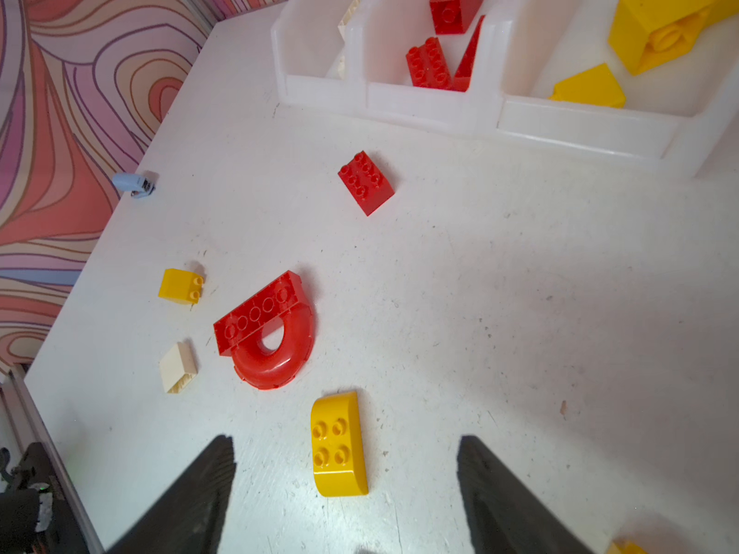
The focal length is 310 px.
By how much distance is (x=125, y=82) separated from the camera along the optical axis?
543 millimetres

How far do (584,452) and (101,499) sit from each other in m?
0.450

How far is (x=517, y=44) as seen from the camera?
8.38 inches

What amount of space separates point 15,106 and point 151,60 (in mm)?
235

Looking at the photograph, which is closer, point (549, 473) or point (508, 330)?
point (549, 473)

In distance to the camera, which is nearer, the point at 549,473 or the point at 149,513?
the point at 149,513

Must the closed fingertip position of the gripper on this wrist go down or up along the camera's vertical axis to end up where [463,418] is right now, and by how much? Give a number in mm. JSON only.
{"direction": "down", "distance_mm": 37}

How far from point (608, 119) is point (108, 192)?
2.445 feet

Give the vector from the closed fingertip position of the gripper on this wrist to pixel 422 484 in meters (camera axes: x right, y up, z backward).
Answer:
(0.042, -0.076, -0.112)

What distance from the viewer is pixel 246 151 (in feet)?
1.354

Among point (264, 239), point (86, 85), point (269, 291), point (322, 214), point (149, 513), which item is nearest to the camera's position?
point (149, 513)

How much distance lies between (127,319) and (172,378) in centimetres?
16.2

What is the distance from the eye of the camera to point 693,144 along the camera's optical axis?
0.176 meters

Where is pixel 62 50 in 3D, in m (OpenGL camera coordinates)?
(-0.502, 0.347, -0.463)

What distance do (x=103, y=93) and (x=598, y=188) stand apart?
2.445 feet

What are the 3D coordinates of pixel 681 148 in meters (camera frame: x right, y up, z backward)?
(0.164, 0.063, -0.179)

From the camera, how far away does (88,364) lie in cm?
40.4

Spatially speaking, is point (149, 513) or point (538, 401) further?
point (538, 401)

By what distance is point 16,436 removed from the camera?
16.47 inches

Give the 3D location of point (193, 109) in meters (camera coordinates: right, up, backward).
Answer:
(-0.311, 0.275, -0.521)

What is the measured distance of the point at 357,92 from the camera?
0.961ft

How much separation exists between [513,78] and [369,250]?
159 mm

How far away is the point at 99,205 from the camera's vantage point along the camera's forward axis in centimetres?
55.3

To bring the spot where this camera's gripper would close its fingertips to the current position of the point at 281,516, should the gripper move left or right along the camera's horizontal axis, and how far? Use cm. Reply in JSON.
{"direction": "left", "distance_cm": 6.1}

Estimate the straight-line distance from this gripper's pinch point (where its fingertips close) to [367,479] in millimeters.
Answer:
151

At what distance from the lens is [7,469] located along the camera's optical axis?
39.1cm

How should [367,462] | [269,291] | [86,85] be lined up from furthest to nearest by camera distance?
[86,85] > [269,291] > [367,462]
